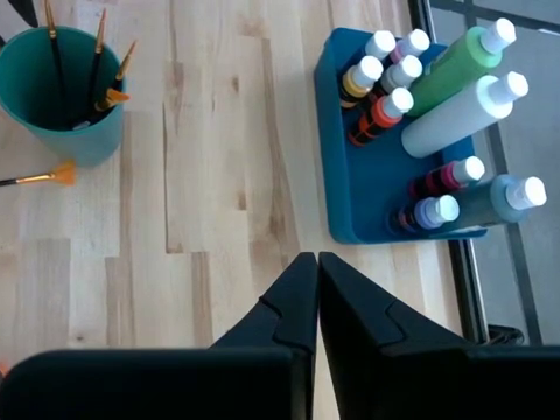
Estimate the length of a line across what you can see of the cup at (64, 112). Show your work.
Actual span ≈ 12.4 cm
Opposite edges: (30, 30), (86, 166)
Span in the image = √((86 − 30)² + (166 − 30)²) = 147 px
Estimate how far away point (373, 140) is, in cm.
50.4
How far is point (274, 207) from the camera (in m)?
0.438
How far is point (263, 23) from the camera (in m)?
0.485
